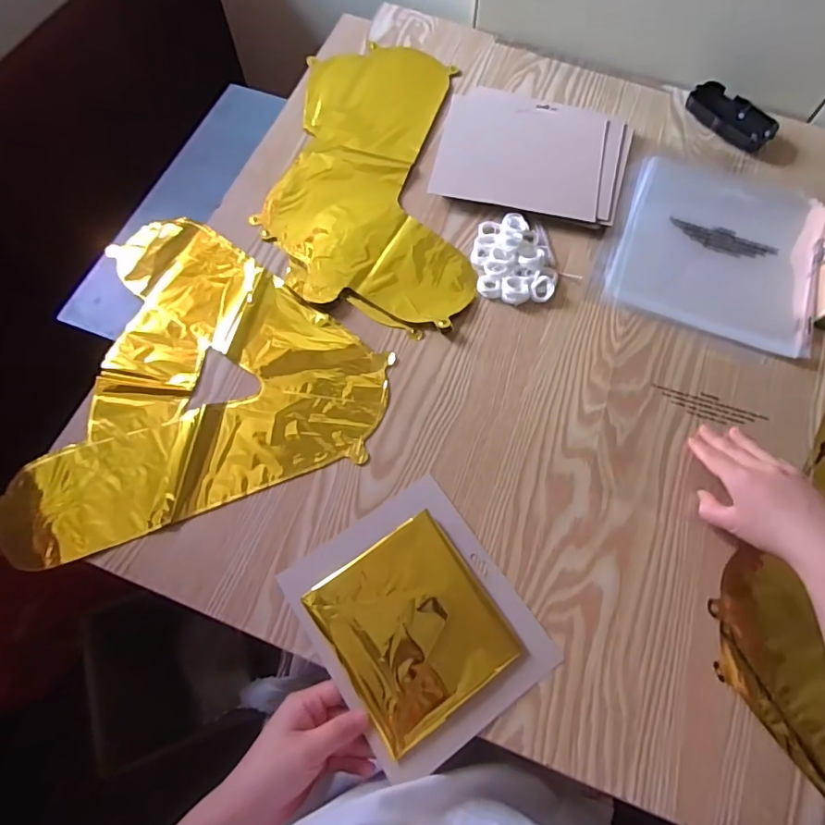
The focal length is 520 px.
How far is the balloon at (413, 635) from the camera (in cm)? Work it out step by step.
Edge pixels: (357, 557), (462, 705)
Physical span: about 15.2 cm
Span in the image = sqrt((462 - 357)^2 + (705 - 557)^2) = 181 px
Depth = focal length * physical span / span in the image = 520 * 15.2 / 181 = 43.7 cm
